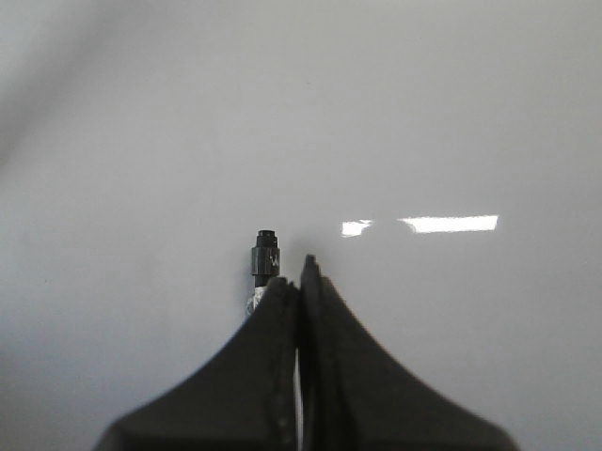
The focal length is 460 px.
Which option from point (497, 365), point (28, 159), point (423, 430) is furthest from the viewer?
point (28, 159)

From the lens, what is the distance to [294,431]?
0.065m

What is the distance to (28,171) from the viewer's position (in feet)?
1.265

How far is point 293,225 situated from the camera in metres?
0.373

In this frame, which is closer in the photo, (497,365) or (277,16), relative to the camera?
(497,365)

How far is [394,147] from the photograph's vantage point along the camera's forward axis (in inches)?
14.91

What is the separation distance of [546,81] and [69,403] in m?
0.458

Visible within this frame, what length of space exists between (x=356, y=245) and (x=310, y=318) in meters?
0.270

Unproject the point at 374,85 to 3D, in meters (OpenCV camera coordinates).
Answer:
(0.061, -0.100, 0.388)

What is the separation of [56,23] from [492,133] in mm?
383

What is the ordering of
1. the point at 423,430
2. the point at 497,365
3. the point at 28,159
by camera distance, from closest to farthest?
the point at 423,430 < the point at 497,365 < the point at 28,159

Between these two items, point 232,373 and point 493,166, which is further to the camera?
point 493,166

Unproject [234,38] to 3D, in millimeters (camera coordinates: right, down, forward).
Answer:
(-58, -144, 399)

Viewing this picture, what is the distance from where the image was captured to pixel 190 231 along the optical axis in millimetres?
375

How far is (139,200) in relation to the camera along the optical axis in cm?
37.9

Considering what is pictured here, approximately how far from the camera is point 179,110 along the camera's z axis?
0.390m

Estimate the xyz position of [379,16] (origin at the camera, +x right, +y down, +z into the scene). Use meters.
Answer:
(0.066, -0.161, 0.396)

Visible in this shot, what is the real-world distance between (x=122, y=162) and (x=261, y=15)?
17.2 cm

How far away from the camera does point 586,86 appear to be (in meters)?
0.376

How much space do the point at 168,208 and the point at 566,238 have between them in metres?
0.315

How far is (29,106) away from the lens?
39.4cm

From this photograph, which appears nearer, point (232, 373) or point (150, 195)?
point (232, 373)

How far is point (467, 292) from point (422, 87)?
0.170 metres
